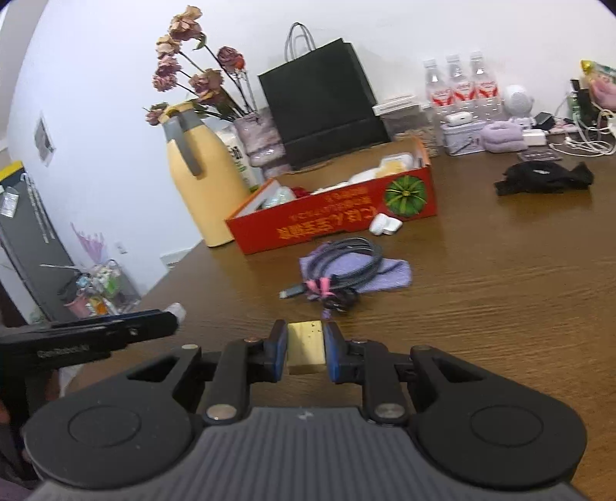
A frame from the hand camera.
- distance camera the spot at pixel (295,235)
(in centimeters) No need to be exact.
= 44
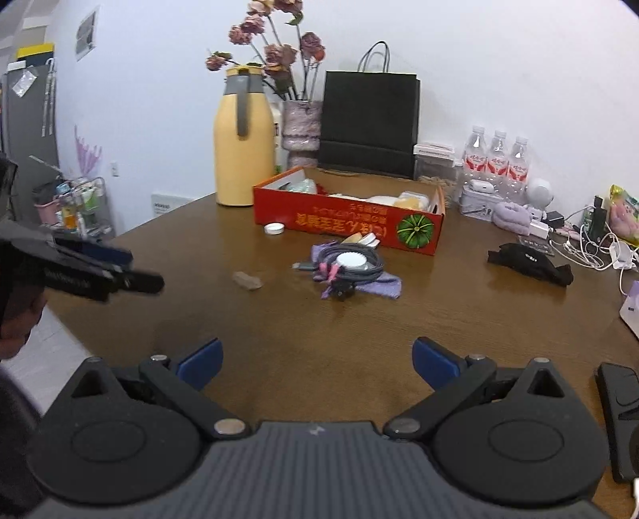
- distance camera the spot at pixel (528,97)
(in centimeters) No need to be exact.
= 52
